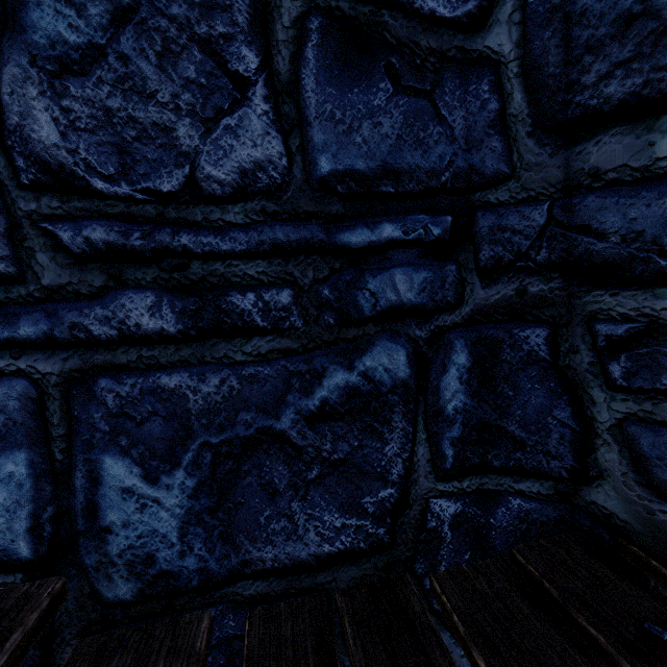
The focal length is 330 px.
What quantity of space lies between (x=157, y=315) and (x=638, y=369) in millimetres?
1483

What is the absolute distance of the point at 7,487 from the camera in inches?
39.2

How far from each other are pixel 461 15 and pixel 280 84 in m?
0.66

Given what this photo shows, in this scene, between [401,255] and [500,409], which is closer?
[401,255]

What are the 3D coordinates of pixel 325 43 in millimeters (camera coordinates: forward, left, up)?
(1041, 24, 906)

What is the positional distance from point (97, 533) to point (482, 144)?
180 cm

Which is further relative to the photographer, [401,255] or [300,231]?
[401,255]

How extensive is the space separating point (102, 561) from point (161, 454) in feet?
1.27

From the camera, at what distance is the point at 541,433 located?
122 cm

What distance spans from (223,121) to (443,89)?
0.73m

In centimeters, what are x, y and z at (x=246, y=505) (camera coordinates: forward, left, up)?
(113, 30, -59)

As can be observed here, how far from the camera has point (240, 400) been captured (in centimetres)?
110

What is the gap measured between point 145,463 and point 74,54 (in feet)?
3.94

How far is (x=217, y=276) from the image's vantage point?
3.43 feet

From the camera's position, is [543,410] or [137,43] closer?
[137,43]

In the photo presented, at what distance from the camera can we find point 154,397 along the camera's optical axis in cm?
105

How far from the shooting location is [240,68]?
3.29 feet

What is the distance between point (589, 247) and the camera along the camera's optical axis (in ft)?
3.55

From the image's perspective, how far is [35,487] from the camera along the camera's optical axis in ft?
3.31

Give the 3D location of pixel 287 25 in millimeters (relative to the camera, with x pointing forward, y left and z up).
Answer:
(1017, 141, 939)

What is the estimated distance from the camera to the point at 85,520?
1044 millimetres
